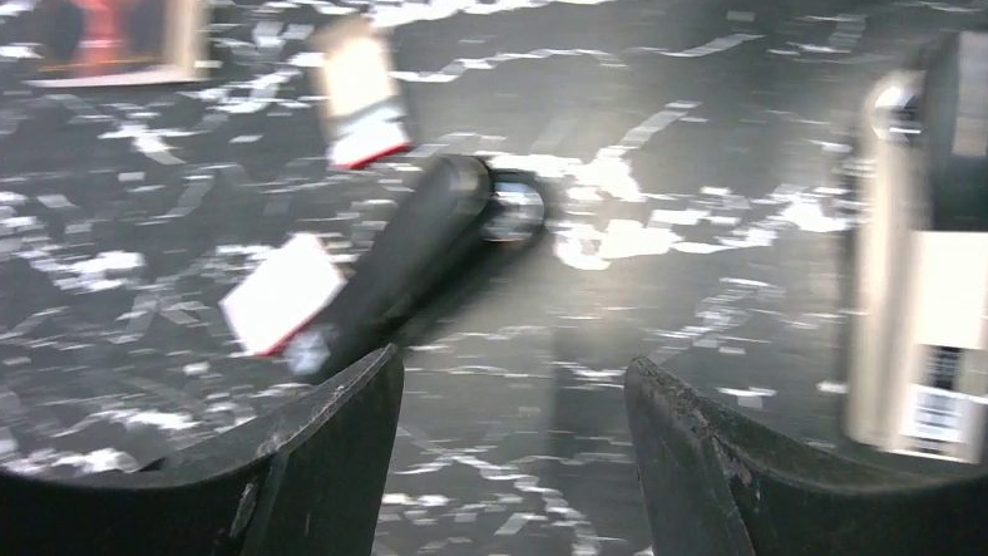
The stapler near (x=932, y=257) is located 6 inches from the end effector's fingertips.
